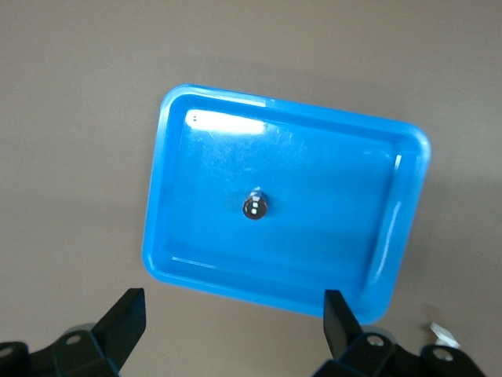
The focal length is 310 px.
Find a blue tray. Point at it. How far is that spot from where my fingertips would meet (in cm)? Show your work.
Where the fingertips would meet: at (234, 306), depth ≈ 16.4 cm
Blue tray: at (339, 176), depth ≈ 40.1 cm
Forward = object depth − fingertip depth = 40.1 − 16.4 = 23.7 cm
Right of the fingertips ≈ 12.3 cm
Down from the fingertips ≈ -8.3 cm
Straight-line distance = √(forward² + right² + down²) = √(23.7² + 12.3² + (-8.3)²) = 28.0 cm
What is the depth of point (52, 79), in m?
0.413
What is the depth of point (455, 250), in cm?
40.2
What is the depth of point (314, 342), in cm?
44.0
